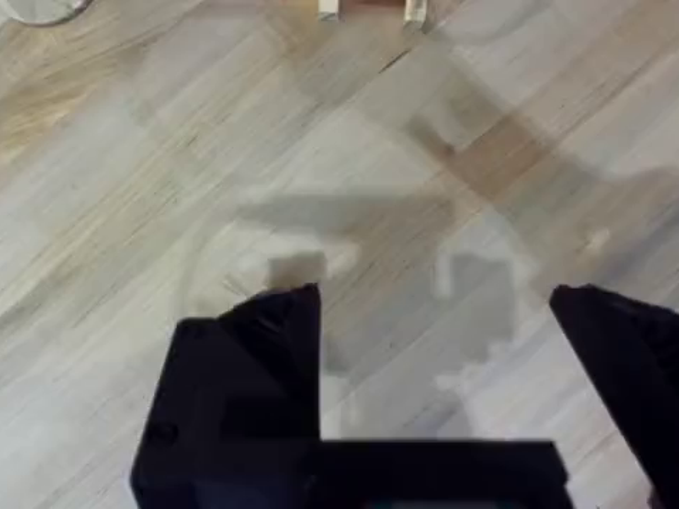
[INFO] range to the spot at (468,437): 16.1 inches
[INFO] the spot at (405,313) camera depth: 16.3 inches
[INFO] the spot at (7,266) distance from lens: 16.0 inches
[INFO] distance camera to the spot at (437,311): 16.3 inches
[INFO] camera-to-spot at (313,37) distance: 16.4 inches
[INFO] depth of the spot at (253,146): 16.3 inches
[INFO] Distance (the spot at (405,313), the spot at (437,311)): 1.0 inches
